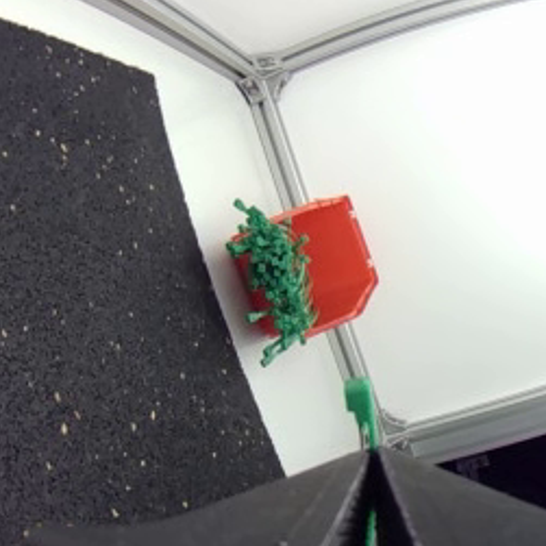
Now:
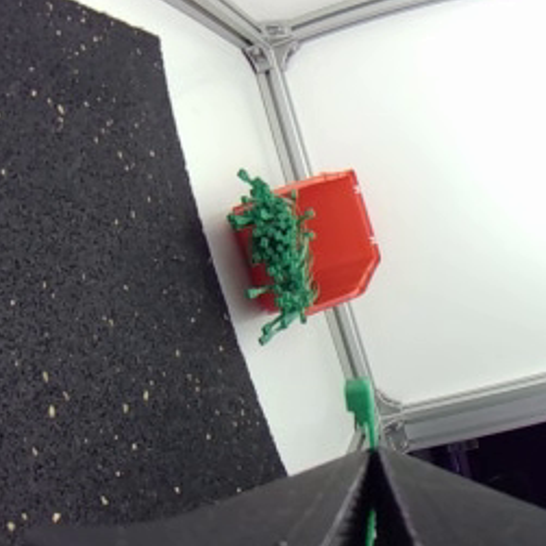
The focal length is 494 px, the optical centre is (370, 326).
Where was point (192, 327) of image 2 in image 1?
[195, 351]
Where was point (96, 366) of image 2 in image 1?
[105, 388]
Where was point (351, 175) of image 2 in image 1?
[345, 200]
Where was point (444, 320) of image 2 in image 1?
[445, 338]
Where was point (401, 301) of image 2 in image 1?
[401, 321]
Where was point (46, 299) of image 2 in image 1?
[57, 325]
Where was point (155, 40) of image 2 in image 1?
[150, 78]
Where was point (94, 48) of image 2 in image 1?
[92, 88]
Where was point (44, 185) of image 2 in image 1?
[51, 220]
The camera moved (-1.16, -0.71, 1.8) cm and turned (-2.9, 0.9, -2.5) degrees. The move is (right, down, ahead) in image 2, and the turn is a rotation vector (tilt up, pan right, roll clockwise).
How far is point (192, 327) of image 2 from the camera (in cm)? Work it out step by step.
Match in image 1: (195, 351)
Lens distortion: too large to triangulate
Depth by eye: about 40.5 cm
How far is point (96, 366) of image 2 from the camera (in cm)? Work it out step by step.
Match in image 1: (105, 388)
Lens distortion: too large to triangulate
Depth by eye: about 27.9 cm
